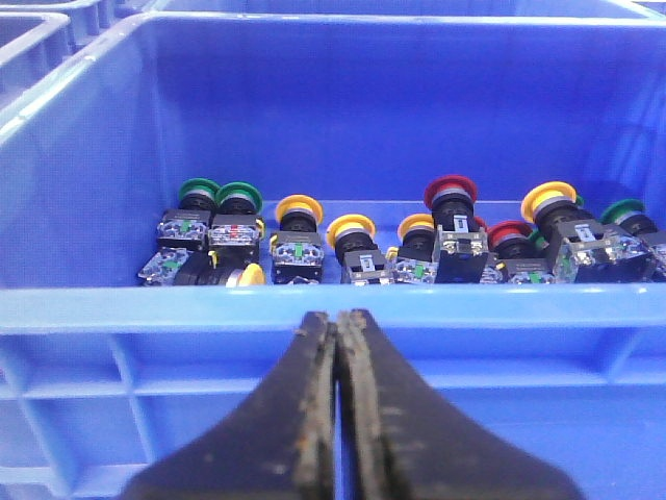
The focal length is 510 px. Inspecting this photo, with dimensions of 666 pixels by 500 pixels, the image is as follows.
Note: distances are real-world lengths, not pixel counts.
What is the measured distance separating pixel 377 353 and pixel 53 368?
91mm

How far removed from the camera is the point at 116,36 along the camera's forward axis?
1.053 ft

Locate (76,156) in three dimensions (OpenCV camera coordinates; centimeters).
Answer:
(-12.7, -3.6, 25.6)

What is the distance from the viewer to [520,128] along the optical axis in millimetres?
427

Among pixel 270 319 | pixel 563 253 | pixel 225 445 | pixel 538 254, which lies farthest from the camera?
pixel 538 254

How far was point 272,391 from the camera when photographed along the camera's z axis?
3.07 inches

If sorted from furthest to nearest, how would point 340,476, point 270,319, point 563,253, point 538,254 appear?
point 538,254 > point 563,253 > point 340,476 > point 270,319

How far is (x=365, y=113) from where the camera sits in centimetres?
41.2

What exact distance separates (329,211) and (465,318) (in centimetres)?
32.3

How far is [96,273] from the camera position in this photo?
27.4 centimetres

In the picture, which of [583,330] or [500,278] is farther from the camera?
[500,278]

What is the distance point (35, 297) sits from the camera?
125 millimetres

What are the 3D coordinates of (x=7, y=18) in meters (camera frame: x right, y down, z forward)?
(-0.229, -0.148, 0.363)

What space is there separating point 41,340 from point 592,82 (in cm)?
42.1

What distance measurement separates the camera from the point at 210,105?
0.401 metres

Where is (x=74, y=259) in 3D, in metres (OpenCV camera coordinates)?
(-0.126, 0.015, 0.252)

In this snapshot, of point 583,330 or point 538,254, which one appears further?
point 538,254

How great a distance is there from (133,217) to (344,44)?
195 millimetres

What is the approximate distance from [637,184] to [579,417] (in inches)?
13.39

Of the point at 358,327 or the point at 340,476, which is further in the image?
the point at 340,476

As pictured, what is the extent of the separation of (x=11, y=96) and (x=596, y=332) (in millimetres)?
314

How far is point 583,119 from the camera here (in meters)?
0.426

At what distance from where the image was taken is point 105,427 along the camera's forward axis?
5.89 inches
